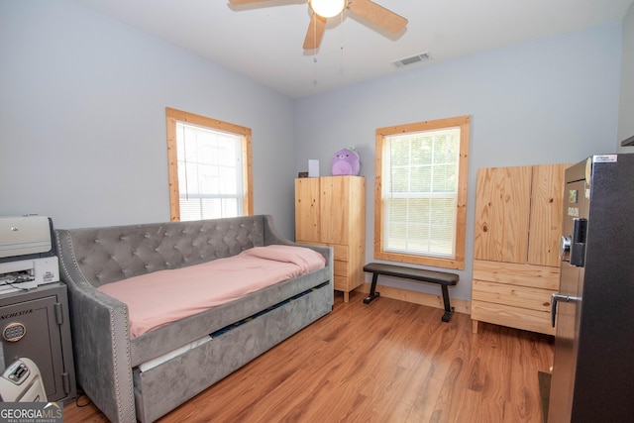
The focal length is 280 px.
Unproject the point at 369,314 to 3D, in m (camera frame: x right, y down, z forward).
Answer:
(0.58, 1.14, 3.09)

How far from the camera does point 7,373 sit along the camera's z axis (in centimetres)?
101

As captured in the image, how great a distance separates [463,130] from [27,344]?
3.88m

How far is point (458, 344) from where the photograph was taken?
2.47 m

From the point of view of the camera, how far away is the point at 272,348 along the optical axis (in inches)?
94.5

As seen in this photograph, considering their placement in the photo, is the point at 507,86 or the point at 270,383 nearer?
the point at 270,383

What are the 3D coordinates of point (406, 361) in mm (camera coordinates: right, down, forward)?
(711, 1186, 2207)

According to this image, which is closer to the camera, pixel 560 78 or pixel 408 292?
pixel 560 78

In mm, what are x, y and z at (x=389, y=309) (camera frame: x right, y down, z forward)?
(846, 1139, 3232)

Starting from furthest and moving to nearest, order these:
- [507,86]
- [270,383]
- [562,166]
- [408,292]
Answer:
[408,292], [507,86], [562,166], [270,383]

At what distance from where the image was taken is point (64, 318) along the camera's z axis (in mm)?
1714

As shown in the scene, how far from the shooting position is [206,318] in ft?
6.02

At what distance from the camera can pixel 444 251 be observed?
127 inches

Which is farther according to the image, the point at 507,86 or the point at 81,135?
the point at 507,86

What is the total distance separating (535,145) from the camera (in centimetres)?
270

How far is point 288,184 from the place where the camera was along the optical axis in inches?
165

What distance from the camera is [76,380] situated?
182 cm

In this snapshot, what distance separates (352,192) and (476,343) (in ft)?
6.41

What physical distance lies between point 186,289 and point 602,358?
7.04ft

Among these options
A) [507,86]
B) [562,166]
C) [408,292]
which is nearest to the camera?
[562,166]

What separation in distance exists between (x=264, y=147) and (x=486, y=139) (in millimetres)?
2625

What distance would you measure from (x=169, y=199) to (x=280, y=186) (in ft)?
5.35

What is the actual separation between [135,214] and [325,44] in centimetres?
237
